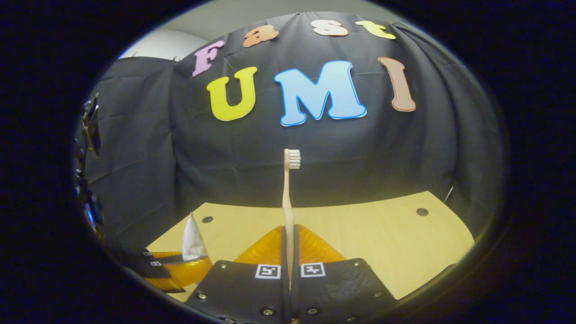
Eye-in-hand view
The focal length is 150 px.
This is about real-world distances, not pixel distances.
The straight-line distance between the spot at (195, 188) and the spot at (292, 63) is 103.3 cm.
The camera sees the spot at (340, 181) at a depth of 59.0 cm.
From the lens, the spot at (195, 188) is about 83.4 cm away.
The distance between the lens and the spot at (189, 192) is 84.2 cm.
